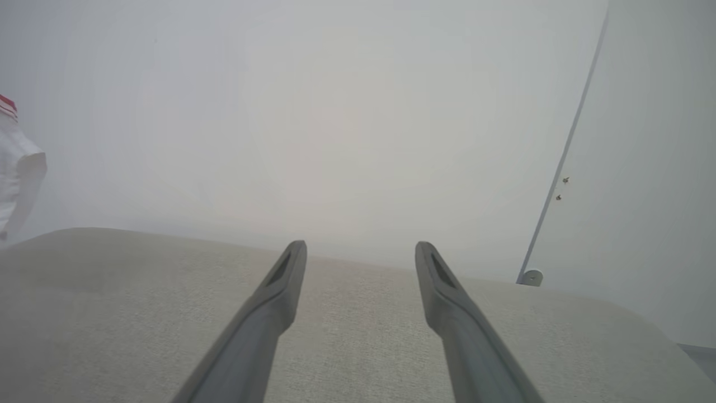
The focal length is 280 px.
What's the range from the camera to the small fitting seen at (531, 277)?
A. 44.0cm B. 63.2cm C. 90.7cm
B
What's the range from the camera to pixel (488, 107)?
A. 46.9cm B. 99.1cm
A
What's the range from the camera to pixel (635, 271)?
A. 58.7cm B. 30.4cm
A
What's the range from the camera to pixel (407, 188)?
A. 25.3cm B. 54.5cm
B
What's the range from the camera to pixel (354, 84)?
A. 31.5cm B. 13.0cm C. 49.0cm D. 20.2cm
C
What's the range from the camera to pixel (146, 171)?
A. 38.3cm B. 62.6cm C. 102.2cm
B
